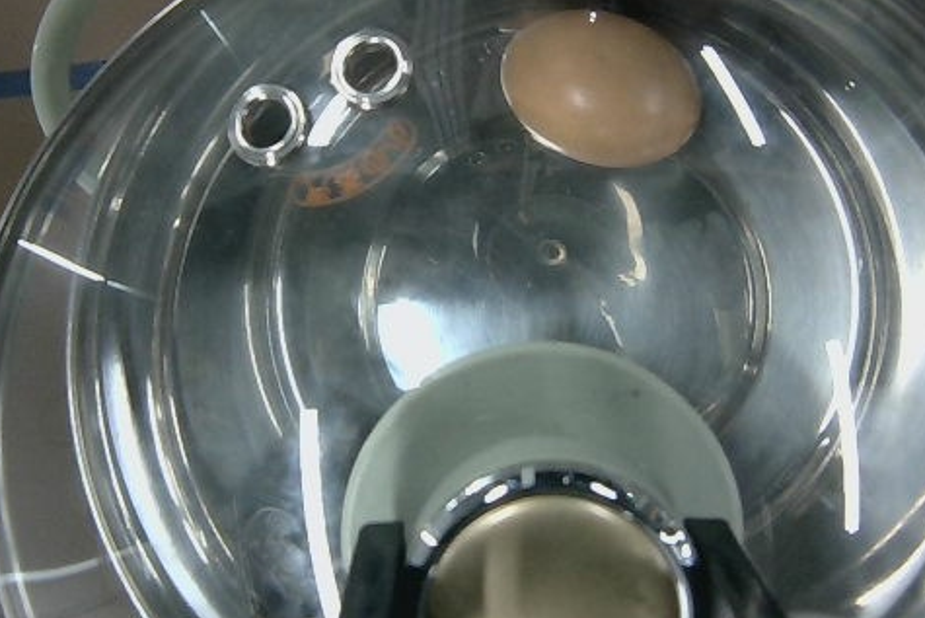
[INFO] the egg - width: 6.0 centimeters
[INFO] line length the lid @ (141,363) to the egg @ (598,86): 13.8 centimeters
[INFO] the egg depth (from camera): 24.4 centimeters
